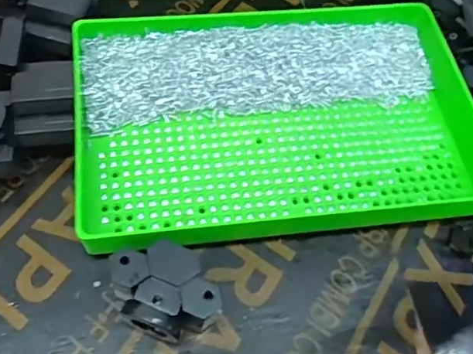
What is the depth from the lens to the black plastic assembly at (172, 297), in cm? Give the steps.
Edge pixels: (147, 248), (179, 339)
Physical size across the line of sight ≈ 5.0 cm
Apparent size = √((179 - 147)² + (339 - 248)²) = 96 px
Focal length ≈ 530 px
Depth = focal length · physical size / apparent size = 530 · 5.0 / 96 = 27.6 cm
